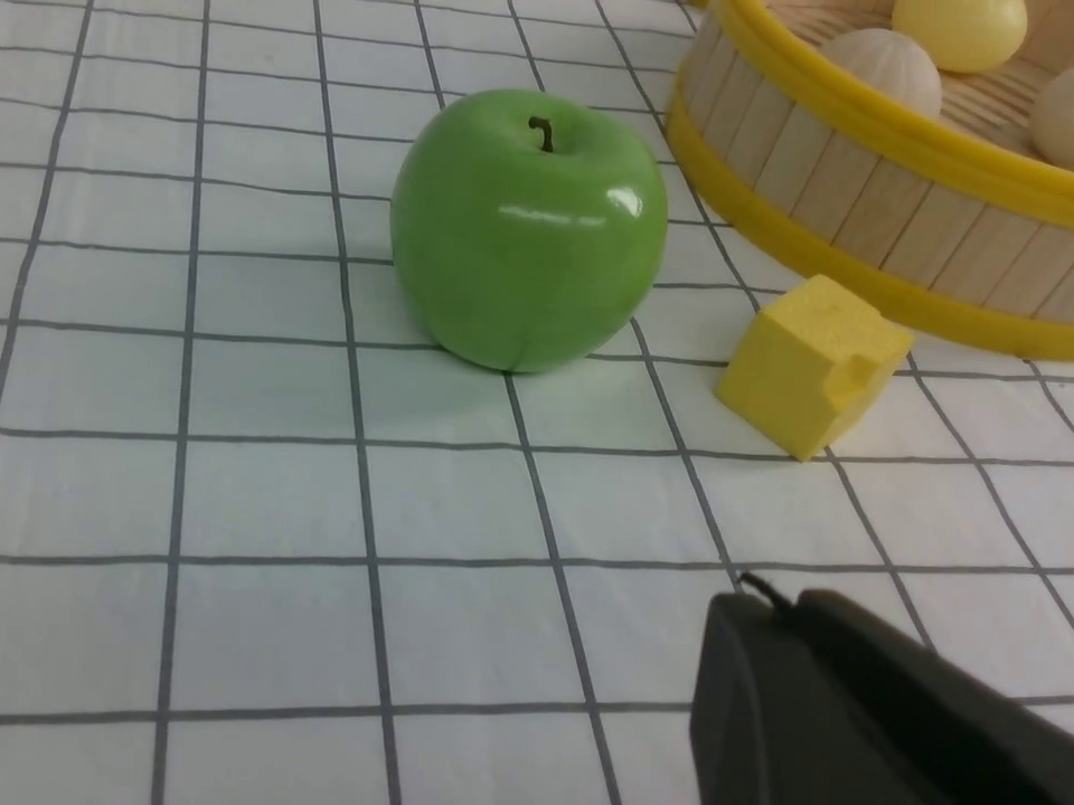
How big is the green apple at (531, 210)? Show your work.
Physical span ≈ 7.7 cm
Endpoints: (477, 362), (571, 101)
Apparent span = sqrt((571 - 477)^2 + (362 - 101)^2) = 277 px
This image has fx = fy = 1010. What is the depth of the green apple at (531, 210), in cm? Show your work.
Distance from the camera = focal length * physical span / apparent span = 1010 * 7.7 / 277 = 28.1 cm
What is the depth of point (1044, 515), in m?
0.30
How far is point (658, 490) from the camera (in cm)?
28.1
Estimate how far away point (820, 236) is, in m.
0.36
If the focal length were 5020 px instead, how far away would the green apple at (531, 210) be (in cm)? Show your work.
Distance from the camera = focal length * physical span / apparent span = 5020 * 7.7 / 277 = 139.5 cm
